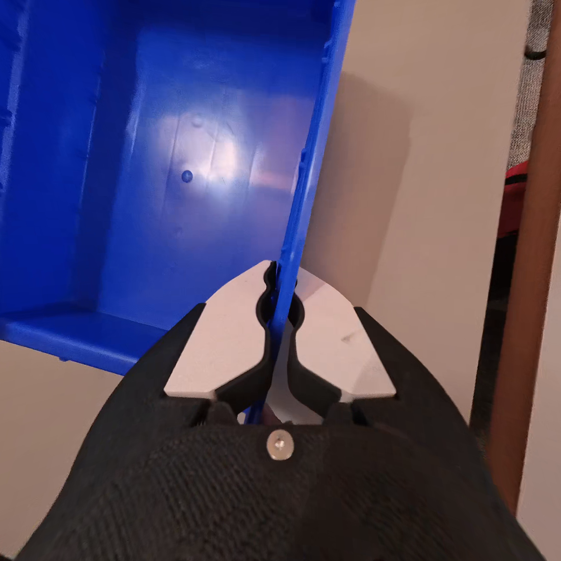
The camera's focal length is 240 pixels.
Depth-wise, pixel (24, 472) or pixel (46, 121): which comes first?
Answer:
pixel (46, 121)
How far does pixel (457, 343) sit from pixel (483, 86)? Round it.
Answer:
about 8 inches
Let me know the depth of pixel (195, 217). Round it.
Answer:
about 8 inches
